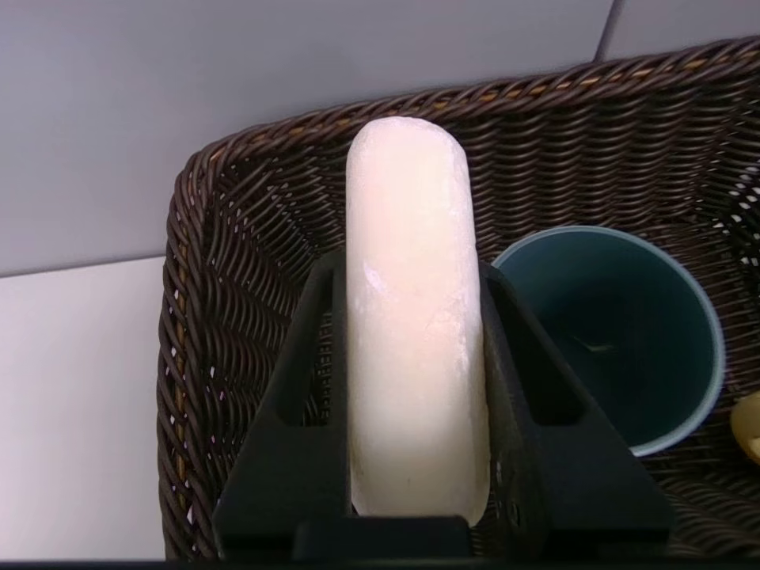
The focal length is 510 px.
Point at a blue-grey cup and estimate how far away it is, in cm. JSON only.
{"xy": [620, 305], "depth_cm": 19.1}
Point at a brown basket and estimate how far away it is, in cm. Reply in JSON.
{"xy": [693, 147], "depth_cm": 23.7}
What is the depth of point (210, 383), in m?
0.184
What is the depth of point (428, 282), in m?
0.149
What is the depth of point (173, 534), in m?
0.158
